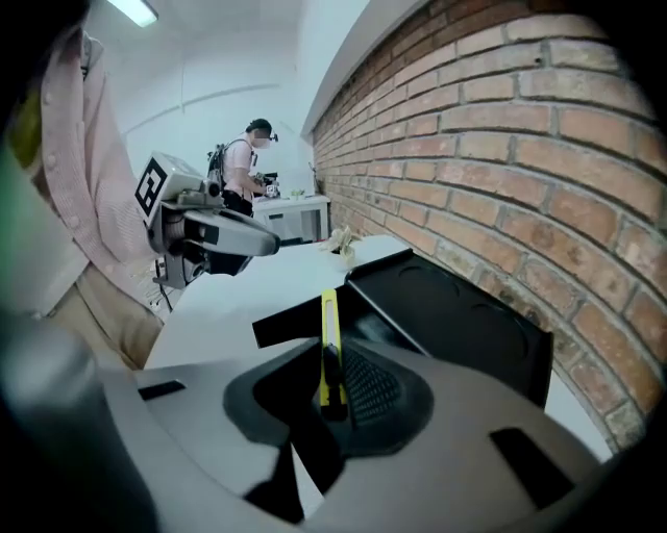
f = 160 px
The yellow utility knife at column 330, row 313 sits 12 centimetres from the camera.
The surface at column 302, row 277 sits 33 centimetres from the camera.
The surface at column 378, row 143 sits 48 centimetres from the camera.
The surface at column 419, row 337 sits 13 centimetres from the camera.
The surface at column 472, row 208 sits 24 centimetres from the camera.
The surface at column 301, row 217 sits 189 centimetres from the camera.
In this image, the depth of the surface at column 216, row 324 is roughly 22 centimetres.
